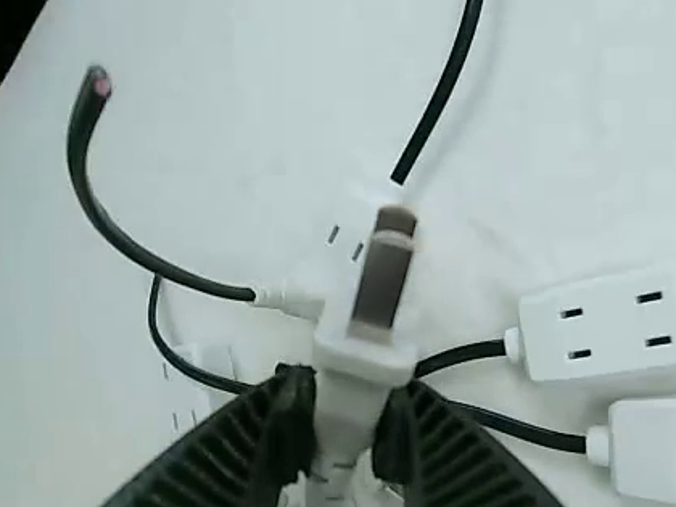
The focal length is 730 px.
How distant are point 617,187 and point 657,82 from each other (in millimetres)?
31

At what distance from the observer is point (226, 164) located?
317 mm

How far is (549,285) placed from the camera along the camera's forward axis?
0.227 m

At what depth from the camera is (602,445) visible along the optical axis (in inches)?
8.16

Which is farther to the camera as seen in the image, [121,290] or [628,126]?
[121,290]

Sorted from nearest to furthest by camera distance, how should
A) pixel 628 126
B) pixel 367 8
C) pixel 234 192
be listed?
pixel 628 126 → pixel 367 8 → pixel 234 192

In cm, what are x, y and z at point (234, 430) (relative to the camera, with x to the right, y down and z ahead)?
(-1.6, 2.7, 11.1)

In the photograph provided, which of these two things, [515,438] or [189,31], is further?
[189,31]

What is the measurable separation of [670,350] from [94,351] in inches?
11.37

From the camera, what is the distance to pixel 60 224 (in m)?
0.398

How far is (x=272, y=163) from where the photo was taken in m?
0.300

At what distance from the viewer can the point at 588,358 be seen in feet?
0.665

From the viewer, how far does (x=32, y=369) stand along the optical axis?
16.53 inches

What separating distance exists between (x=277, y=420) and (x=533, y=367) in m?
0.119

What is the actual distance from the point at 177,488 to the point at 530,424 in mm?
159

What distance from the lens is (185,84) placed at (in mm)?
333

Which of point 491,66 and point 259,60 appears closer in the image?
point 491,66

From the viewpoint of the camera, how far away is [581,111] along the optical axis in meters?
0.222

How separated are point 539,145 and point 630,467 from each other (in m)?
0.100

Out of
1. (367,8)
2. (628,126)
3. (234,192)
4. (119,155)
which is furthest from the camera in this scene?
(119,155)

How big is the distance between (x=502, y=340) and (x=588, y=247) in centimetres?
3.9

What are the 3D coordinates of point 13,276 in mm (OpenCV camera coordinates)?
(-188, 13, 430)

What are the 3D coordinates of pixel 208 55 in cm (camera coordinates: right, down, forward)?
(-5.6, -8.5, 32.4)
